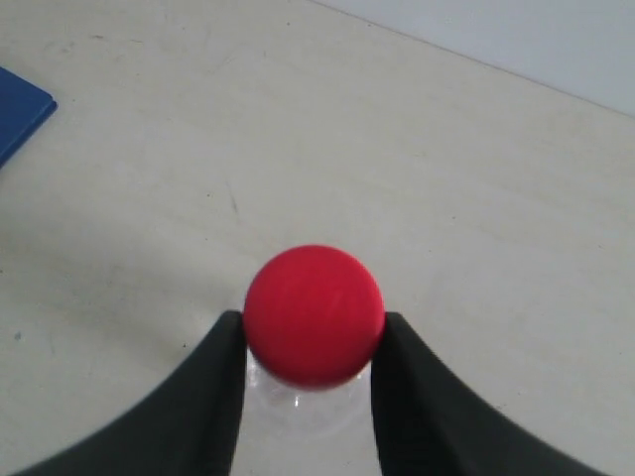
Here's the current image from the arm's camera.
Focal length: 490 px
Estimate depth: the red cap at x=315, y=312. 4.2 in
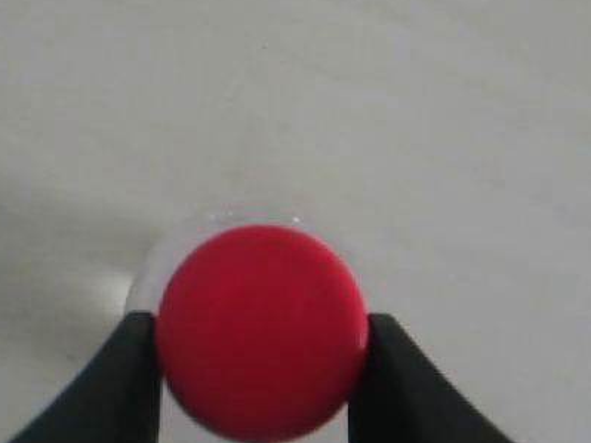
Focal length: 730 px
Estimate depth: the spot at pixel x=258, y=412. 4.2 in
